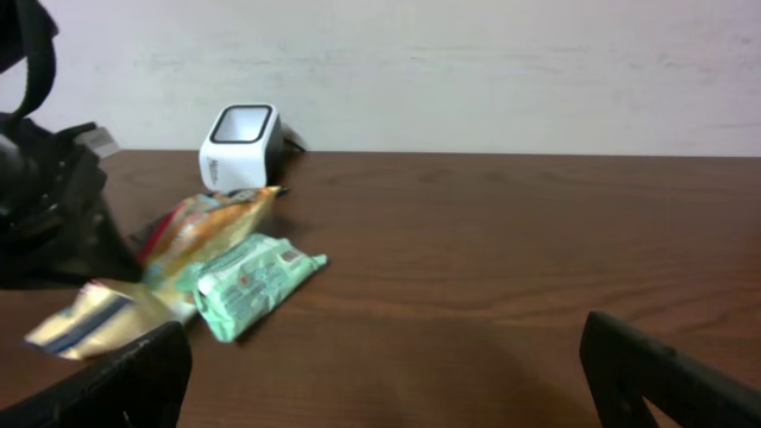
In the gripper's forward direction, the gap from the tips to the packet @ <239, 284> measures eighteen centimetres.
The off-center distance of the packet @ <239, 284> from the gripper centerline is eleven centimetres to the left.
